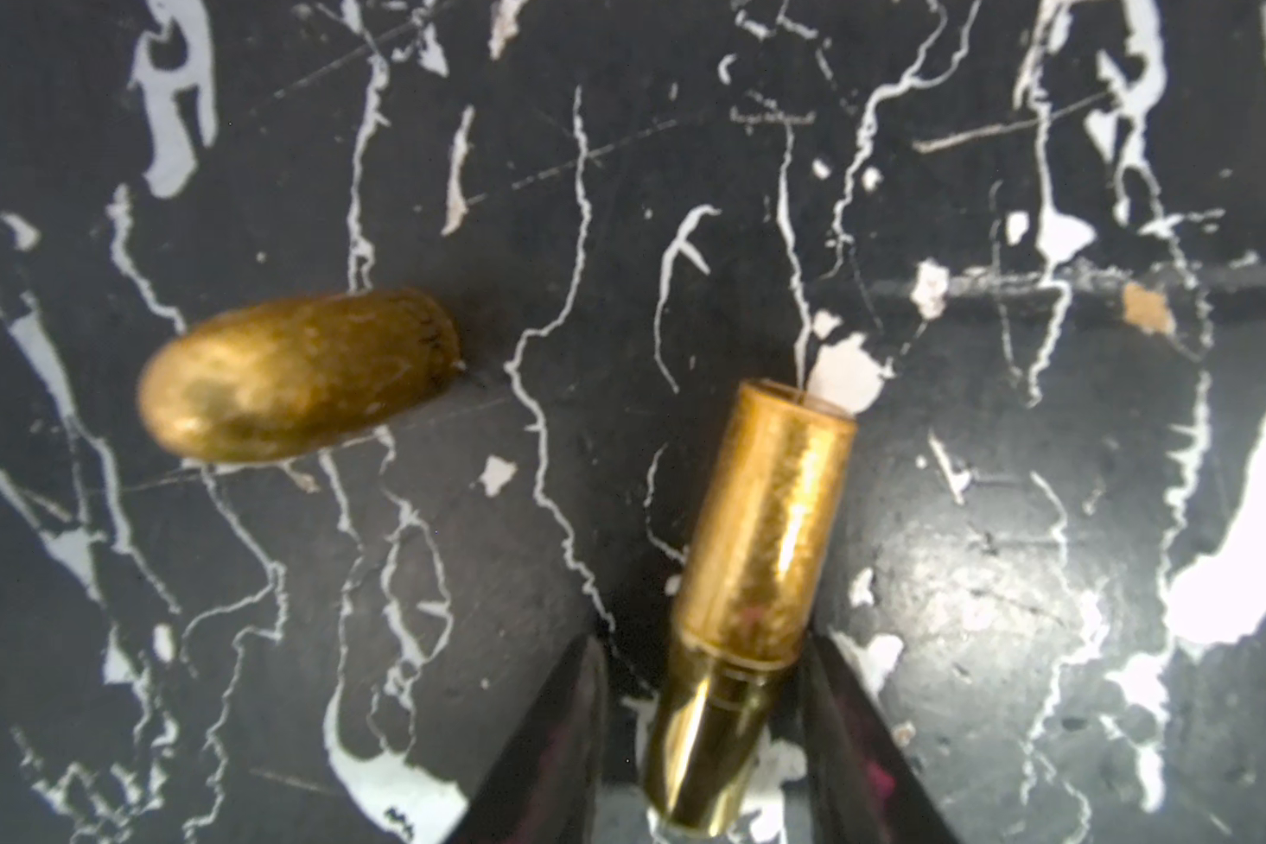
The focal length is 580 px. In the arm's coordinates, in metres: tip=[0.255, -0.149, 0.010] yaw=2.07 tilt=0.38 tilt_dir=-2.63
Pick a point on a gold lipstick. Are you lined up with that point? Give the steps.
Gold lipstick: pixel (750, 599)
Where the gripper would land: (708, 670)
Gap right in the picture ≈ 0.005 m
Gap up in the picture ≈ 0.020 m
Picture right, in the arm's axes = (cos(yaw), sin(yaw)) = (cos(2.07), sin(2.07)) = (-0.479, 0.878)
Picture up, in the arm's axes = (-sin(yaw), cos(yaw)) = (-0.878, -0.479)
Move = gap right × picture right + gap up × picture up = 0.005 × (-0.479, 0.878) + 0.020 × (-0.878, -0.479) = (-0.020, -0.005) m
Target = tip + move = (0.255, -0.149) + (-0.020, -0.005) = (0.235, -0.154) m
Length of the move = √((-0.020)² + (-0.005)²) = 0.021 m
Lined up (within 0.02 m)? 0.021 ≥ 0.02, so no
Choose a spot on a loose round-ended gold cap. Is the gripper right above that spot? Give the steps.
Loose round-ended gold cap: pixel (292, 375)
Where the gripper would land: (708, 670)
Gap right in the picture ≈ -0.045 m
Gap up in the picture ≈ 0.051 m
Picture right, in the arm's axes = (cos(yaw), sin(yaw)) = (cos(2.07), sin(2.07)) = (-0.479, 0.878)
Picture up, in the arm's axes = (-sin(yaw), cos(yaw)) = (-0.878, -0.479)
Move = gap right × picture right + gap up × picture up = -0.045 × (-0.479, 0.878) + 0.051 × (-0.878, -0.479) = (-0.023, -0.064) m
Target = tip + move = (0.255, -0.149) + (-0.023, -0.064) = (0.232, -0.213) m
Length of the move = √((-0.023)² + (-0.064)²) = 0.068 m
Lined up (within 0.02 m)? 0.068 ≥ 0.02, so no
